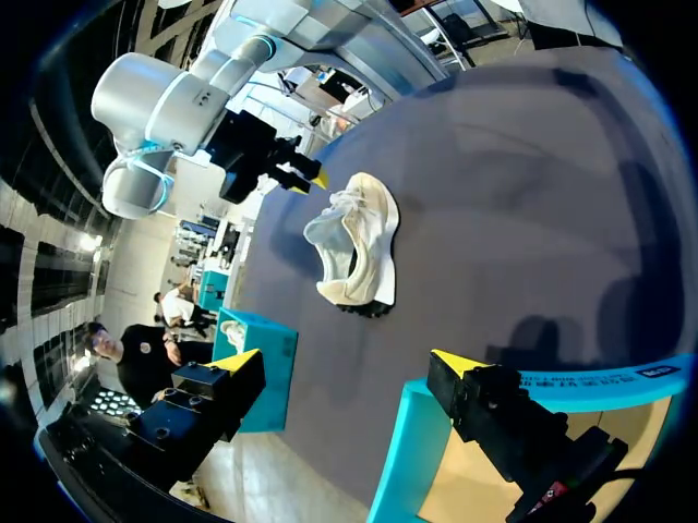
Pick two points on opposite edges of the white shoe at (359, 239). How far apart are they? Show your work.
True size ≈ 14.8 cm
Opposite edges: (305, 236), (390, 241)
Apparent size = sqrt((390 - 305)^2 + (241 - 236)^2) = 85 px
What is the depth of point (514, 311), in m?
0.229
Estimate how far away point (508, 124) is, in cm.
27.1
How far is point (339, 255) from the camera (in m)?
0.409
